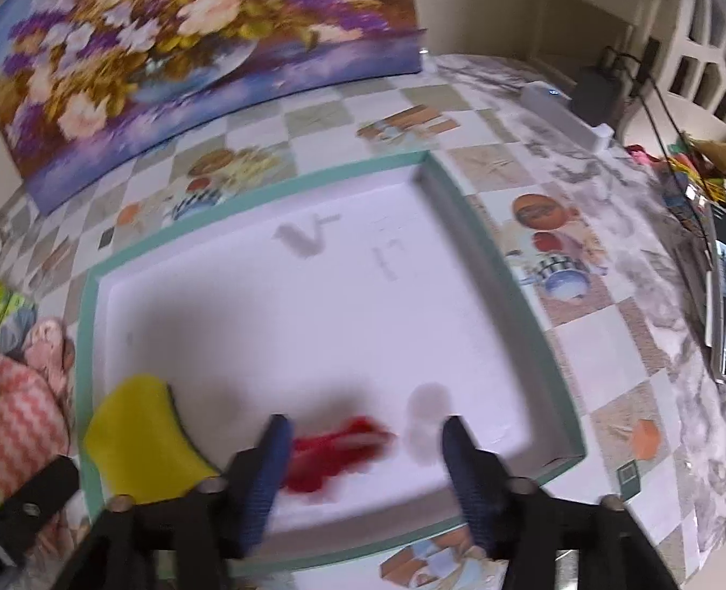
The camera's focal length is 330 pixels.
farther target (pixel column 269, row 148, pixel column 438, row 251) = pixel column 269, row 148
pixel column 559, row 119 / pixel column 125, row 329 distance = 47.5 cm
pixel column 526, row 78 distance to camera = 36.9 cm
pixel column 165, row 111 vs pixel column 420, row 231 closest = pixel column 420, row 231
pixel column 559, row 119 compared to pixel column 125, row 329, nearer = pixel column 125, row 329
